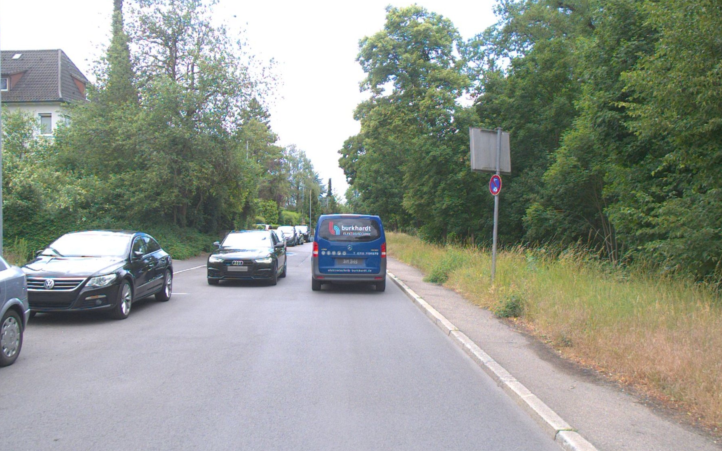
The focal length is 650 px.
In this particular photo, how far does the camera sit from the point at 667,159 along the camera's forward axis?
9798 millimetres

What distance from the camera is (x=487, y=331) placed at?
9.57 metres

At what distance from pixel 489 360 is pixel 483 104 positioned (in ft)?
113

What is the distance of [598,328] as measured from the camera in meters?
7.90

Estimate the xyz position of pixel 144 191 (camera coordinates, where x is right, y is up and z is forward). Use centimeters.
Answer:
(-972, 146, 2927)

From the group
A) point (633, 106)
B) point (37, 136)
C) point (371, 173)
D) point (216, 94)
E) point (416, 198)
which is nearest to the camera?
point (633, 106)

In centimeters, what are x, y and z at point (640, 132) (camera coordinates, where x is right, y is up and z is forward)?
(429, 135, 1002)

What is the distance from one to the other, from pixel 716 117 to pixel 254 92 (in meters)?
28.5

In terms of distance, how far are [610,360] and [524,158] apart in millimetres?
31939

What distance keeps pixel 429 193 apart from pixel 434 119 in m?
4.41

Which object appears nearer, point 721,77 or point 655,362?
point 655,362

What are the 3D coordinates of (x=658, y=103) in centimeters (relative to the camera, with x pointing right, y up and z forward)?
(438, 172, 964)

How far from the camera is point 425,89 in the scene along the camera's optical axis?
37696mm

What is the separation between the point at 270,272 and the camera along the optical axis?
1741 centimetres

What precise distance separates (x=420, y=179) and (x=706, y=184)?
30.6 m

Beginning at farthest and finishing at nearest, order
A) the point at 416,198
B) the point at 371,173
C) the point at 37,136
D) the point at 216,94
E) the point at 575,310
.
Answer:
1. the point at 371,173
2. the point at 37,136
3. the point at 416,198
4. the point at 216,94
5. the point at 575,310

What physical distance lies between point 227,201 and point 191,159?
5.52 metres

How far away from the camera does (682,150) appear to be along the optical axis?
9323 millimetres

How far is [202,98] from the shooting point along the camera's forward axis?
29992 mm

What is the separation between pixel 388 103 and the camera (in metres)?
39.1

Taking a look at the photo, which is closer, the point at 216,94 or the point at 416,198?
the point at 216,94

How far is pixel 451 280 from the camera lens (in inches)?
650

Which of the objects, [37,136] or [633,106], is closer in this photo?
[633,106]
